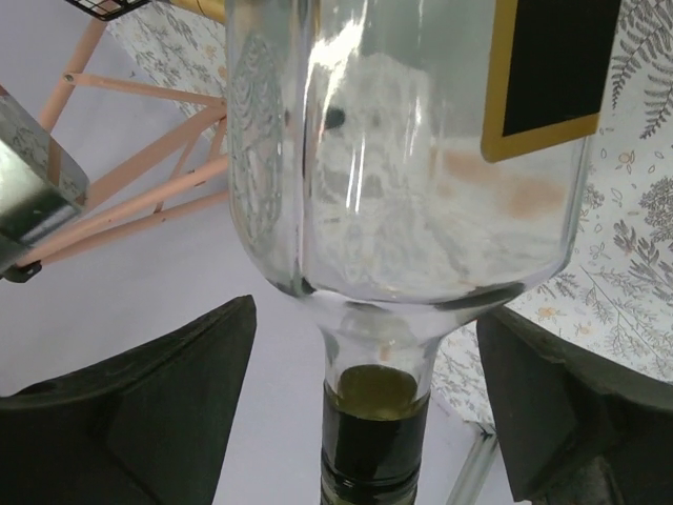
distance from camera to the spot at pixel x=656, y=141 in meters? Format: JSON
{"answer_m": 0.287}
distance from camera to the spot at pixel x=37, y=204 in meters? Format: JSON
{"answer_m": 0.069}
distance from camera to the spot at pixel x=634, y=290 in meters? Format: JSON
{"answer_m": 0.376}
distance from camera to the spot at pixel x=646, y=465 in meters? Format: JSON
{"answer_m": 0.058}
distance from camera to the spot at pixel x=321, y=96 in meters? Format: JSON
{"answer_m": 0.074}
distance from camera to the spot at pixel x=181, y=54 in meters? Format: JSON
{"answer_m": 0.548}
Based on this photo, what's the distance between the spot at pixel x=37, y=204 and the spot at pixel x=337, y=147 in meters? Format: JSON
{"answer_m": 0.045}
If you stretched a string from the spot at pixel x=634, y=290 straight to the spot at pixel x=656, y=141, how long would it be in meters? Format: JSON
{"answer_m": 0.149}
